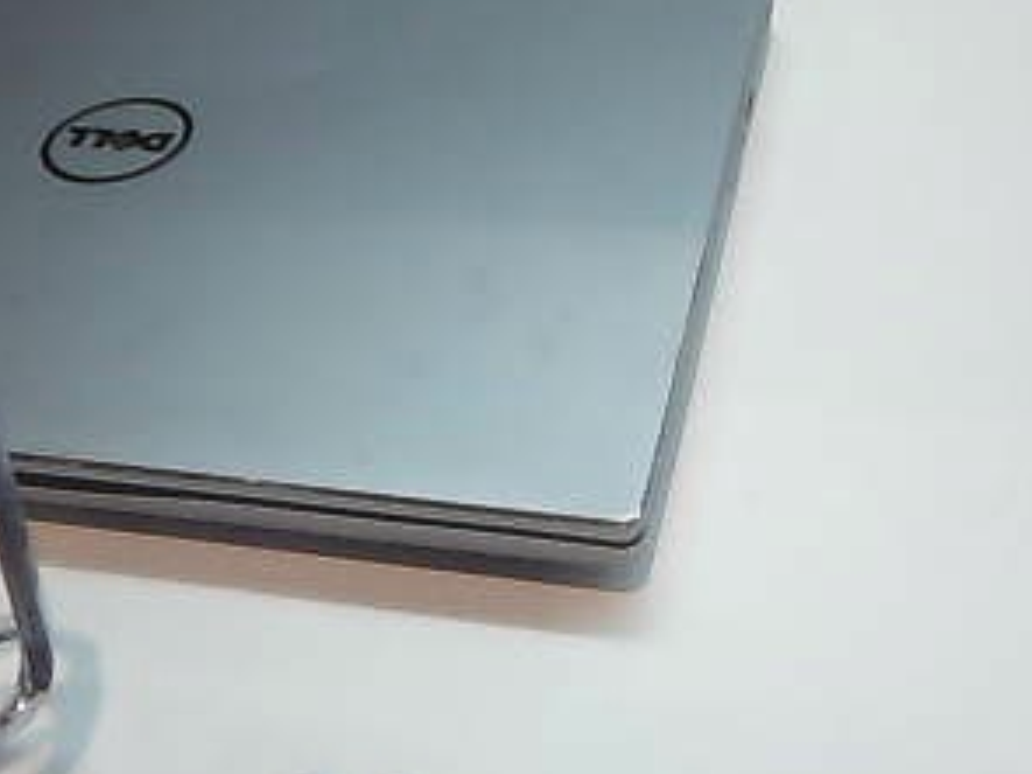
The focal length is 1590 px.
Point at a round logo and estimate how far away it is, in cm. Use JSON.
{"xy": [110, 141], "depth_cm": 42.4}
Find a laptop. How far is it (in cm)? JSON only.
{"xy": [320, 246], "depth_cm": 37.8}
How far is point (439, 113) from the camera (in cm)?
41.9
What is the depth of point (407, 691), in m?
0.297
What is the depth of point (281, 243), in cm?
38.1
